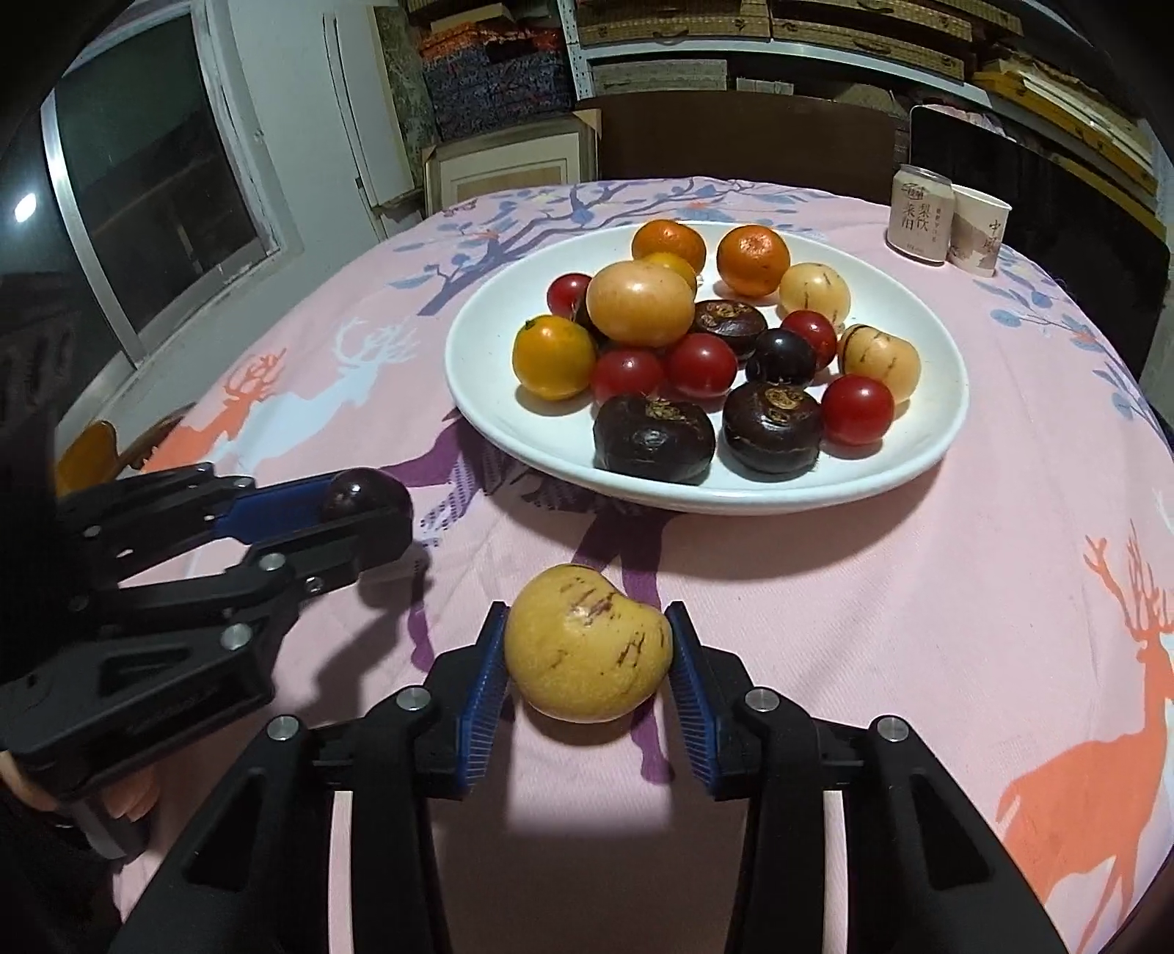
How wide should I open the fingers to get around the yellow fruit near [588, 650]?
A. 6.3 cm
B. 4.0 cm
B
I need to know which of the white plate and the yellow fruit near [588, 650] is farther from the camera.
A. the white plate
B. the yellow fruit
A
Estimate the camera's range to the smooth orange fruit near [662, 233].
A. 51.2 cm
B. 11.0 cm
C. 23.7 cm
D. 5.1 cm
C
